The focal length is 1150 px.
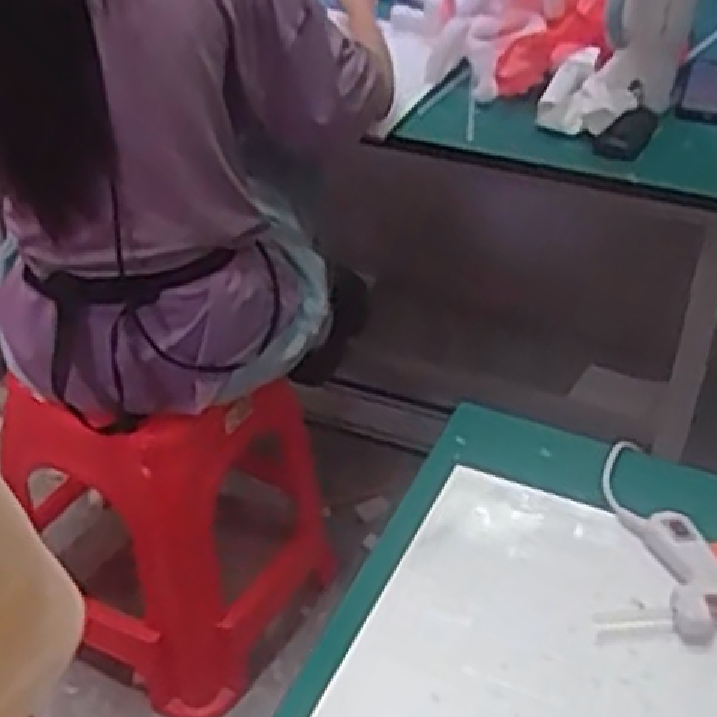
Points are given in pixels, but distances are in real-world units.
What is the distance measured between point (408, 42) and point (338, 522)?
0.804 m

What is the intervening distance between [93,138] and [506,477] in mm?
558

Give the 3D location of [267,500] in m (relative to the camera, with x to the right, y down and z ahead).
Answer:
(-0.158, 0.248, 2.001)

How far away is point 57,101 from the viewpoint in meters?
1.175

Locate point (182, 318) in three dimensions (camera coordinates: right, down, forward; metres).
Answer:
(-0.199, -0.044, 1.316)

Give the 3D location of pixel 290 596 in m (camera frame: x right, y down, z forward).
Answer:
(-0.100, 0.347, 1.660)

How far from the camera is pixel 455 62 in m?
1.535

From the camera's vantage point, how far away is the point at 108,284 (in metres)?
1.248

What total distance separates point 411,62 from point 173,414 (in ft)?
1.944

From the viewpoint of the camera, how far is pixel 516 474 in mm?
936

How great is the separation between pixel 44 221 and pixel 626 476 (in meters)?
0.665

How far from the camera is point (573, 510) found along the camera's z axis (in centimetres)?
88.7

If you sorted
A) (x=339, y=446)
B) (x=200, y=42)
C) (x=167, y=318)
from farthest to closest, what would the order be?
(x=339, y=446), (x=167, y=318), (x=200, y=42)

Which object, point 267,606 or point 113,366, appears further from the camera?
point 267,606

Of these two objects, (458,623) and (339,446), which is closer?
(458,623)

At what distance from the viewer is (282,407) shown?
1640 mm

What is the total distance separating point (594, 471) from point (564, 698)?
0.744ft

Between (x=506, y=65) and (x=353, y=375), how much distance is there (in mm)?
804

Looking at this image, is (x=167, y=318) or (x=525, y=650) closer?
(x=525, y=650)

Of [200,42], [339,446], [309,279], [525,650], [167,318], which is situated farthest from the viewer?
[339,446]

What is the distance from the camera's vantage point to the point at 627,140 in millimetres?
1416

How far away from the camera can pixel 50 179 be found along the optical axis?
1.205 m

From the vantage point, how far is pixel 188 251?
4.105ft
